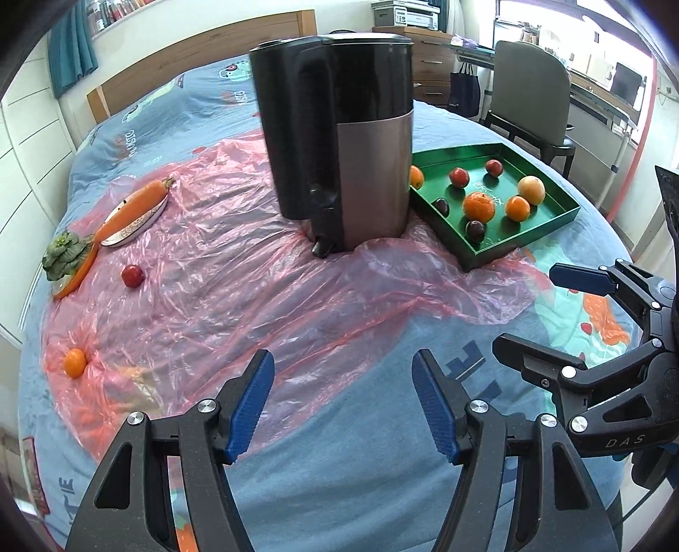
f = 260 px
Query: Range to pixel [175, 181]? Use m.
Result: About 0.433 m.
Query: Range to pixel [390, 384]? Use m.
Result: About 0.207 m.
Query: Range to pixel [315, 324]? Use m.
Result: About 0.242 m.
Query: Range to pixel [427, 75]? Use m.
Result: About 1.302 m.
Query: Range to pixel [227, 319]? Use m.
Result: About 0.256 m.
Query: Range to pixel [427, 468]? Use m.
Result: About 0.166 m.
